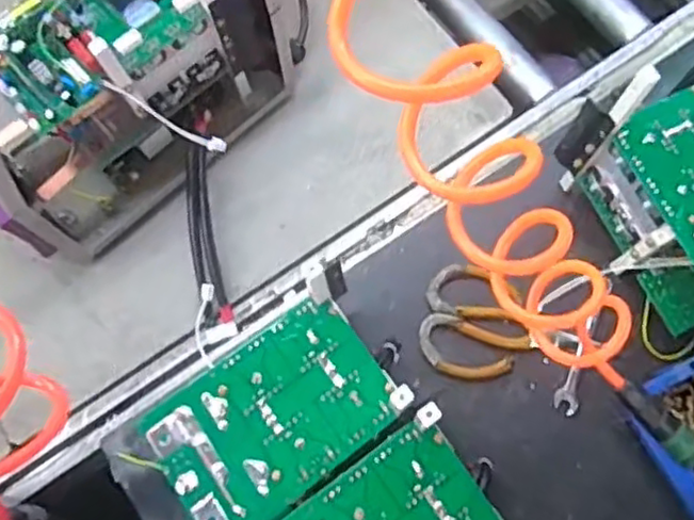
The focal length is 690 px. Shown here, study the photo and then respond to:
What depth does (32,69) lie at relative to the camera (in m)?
0.541

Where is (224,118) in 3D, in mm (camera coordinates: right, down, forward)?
(-128, -150, 721)

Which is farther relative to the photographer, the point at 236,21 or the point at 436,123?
the point at 436,123

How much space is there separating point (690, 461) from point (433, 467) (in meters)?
0.193

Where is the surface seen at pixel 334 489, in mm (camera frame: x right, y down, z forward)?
(-8, 158, 508)

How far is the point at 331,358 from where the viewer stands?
53.2 cm

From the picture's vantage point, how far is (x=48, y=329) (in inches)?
27.37

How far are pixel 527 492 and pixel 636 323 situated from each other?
0.184 metres

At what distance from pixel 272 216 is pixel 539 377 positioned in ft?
0.998

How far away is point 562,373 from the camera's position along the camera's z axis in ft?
2.103

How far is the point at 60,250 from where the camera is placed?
2.265 ft

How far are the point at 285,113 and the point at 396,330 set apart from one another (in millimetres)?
262

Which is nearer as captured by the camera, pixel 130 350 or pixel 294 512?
pixel 294 512

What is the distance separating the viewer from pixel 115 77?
1.831ft

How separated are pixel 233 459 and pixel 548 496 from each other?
11.29 inches

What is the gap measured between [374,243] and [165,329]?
0.715ft

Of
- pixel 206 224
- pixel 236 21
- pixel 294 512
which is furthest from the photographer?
pixel 206 224

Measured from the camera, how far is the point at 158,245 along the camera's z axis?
70.7 cm

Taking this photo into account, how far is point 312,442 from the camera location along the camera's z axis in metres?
0.518

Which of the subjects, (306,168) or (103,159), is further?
(306,168)

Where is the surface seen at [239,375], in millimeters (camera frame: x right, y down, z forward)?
(-79, 83, 532)

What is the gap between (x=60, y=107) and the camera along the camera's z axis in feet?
1.804

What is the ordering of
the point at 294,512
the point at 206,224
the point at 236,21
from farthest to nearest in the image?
the point at 206,224 > the point at 236,21 > the point at 294,512
